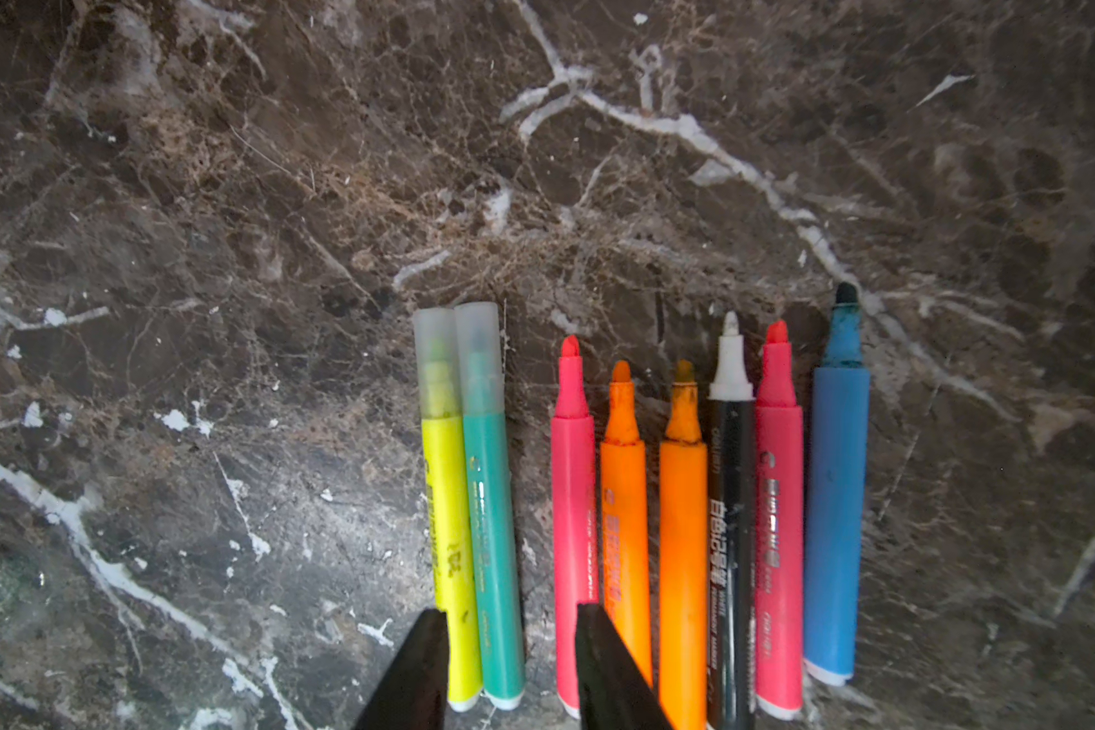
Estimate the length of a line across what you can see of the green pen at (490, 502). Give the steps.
True size ~ 13.1 cm
Endpoints: (475, 303), (506, 710)
Size in the image = sqrt((506 - 475)**2 + (710 - 303)**2) = 408 px
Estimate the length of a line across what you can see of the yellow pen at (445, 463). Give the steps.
True size ~ 13.3 cm
Endpoints: (433, 309), (465, 710)
Size in the image = sqrt((465 - 433)**2 + (710 - 309)**2) = 402 px
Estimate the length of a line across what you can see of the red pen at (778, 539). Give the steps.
True size ~ 12.3 cm
Endpoints: (778, 718), (780, 321)
Size in the image = sqrt((780 - 778)**2 + (718 - 321)**2) = 397 px
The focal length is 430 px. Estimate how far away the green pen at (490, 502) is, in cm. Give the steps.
Depth = focal length * true size / size in the image = 430 * 13.1 / 408 = 13.8 cm
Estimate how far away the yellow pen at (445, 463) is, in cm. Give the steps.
Depth = focal length * true size / size in the image = 430 * 13.3 / 402 = 14.2 cm
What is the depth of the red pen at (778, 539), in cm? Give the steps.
Depth = focal length * true size / size in the image = 430 * 12.3 / 397 = 13.3 cm
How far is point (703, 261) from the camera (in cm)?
15.2
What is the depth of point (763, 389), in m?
0.14
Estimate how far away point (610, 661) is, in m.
0.07
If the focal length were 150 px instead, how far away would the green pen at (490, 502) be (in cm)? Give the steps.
Depth = focal length * true size / size in the image = 150 * 13.1 / 408 = 4.8 cm
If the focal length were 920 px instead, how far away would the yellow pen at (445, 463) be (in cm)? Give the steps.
Depth = focal length * true size / size in the image = 920 * 13.3 / 402 = 30.4 cm
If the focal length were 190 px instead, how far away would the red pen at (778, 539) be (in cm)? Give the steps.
Depth = focal length * true size / size in the image = 190 * 12.3 / 397 = 5.9 cm
